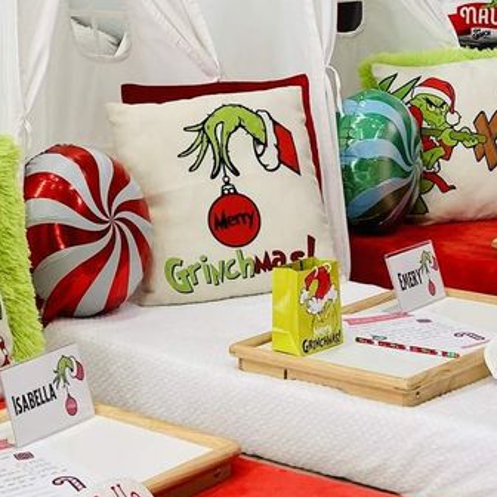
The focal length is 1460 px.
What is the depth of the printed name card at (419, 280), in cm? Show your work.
Edge pixels: (408, 249), (426, 307)
Physical span ≈ 12.6 cm
Span in pixels = sqrt((426 - 408)^2 + (307 - 249)^2) = 61 px
Depth = focal length * physical span / span in pixels = 1460 * 12.6 / 61 = 301.6 cm
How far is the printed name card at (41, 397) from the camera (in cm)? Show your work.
Edge pixels: (6, 412), (87, 382)
Physical span ≈ 13.9 cm
Span in pixels = sqrt((87 - 6)^2 + (412 - 382)^2) = 86 px
Depth = focal length * physical span / span in pixels = 1460 * 13.9 / 86 = 236.0 cm
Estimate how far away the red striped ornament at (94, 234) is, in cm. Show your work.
Edge pixels: (82, 147), (82, 319)
Physical span ≈ 36.2 cm
Span in pixels = 319 - 147 = 172 px
Depth = focal length * physical span / span in pixels = 1460 * 36.2 / 172 = 307.3 cm
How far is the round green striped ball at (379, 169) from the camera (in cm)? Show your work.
Edge pixels: (374, 88), (384, 230)
Physical span ≈ 36.9 cm
Span in pixels = sqrt((384 - 374)^2 + (230 - 88)^2) = 142 px
Depth = focal length * physical span / span in pixels = 1460 * 36.9 / 142 = 379.4 cm
